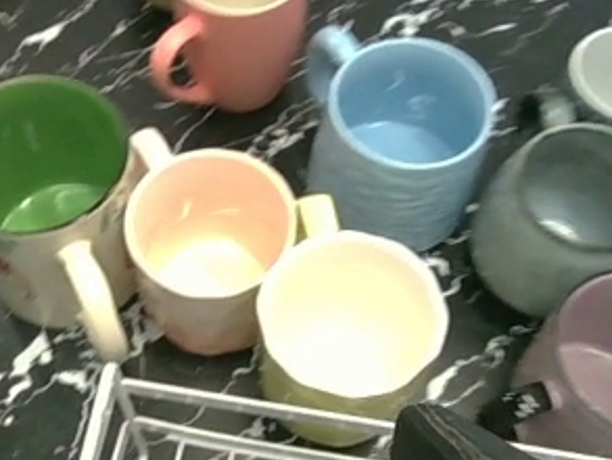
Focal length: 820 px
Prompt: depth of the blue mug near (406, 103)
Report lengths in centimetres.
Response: It's about 49.0 cm away.

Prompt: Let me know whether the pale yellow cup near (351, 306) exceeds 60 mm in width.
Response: Yes

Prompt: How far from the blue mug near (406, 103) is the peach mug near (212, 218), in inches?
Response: Close to 5.5 in.

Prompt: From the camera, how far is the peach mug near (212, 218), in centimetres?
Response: About 46.4 cm from the camera.

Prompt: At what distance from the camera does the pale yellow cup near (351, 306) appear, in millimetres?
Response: Roughly 373 mm from the viewpoint.

